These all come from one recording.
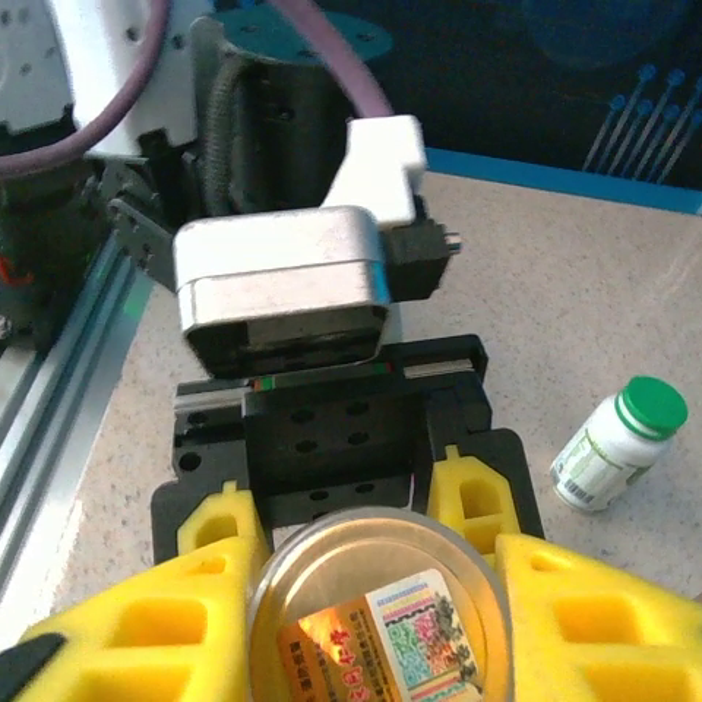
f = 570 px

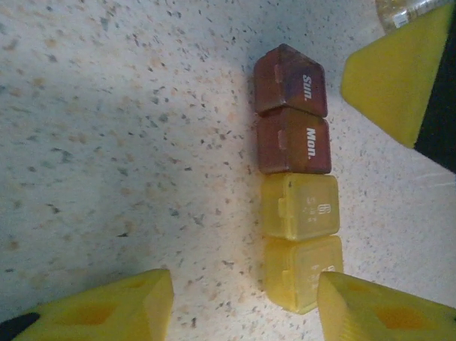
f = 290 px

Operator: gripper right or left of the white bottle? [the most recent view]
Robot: Left
